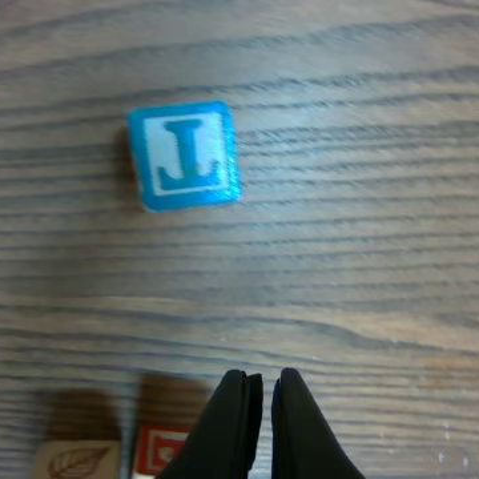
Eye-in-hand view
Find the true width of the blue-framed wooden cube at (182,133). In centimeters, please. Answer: 2.9 centimeters
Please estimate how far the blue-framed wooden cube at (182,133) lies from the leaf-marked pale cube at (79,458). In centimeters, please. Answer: 11.9 centimeters
